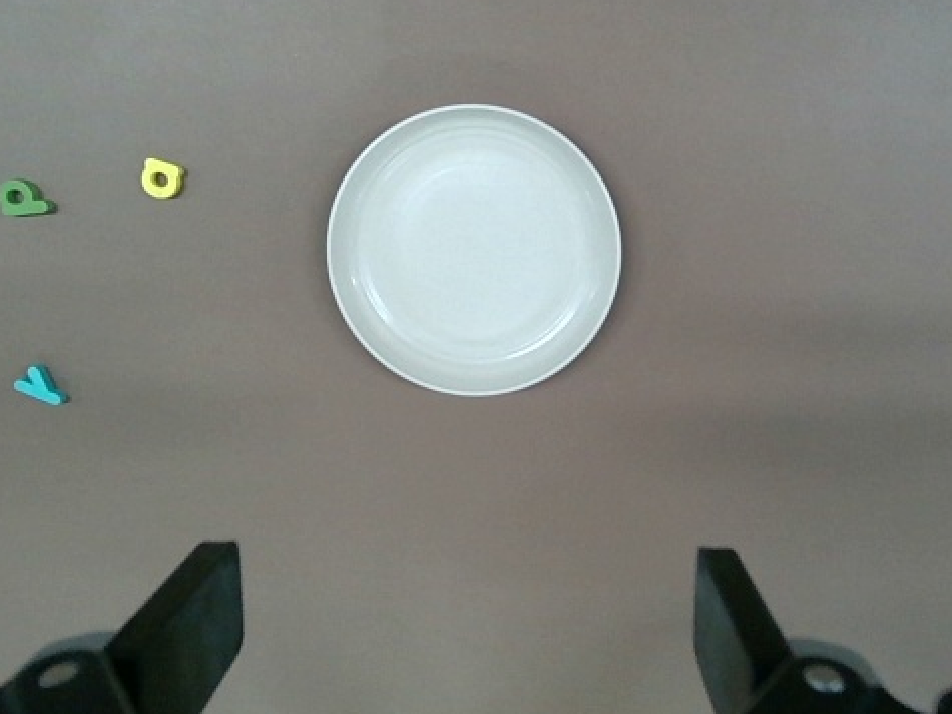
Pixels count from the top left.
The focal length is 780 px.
The depth of the beige plate at x=361, y=307 is 21 inches.
From the image, the width of the beige plate at x=361, y=307 is estimated at 8 inches.
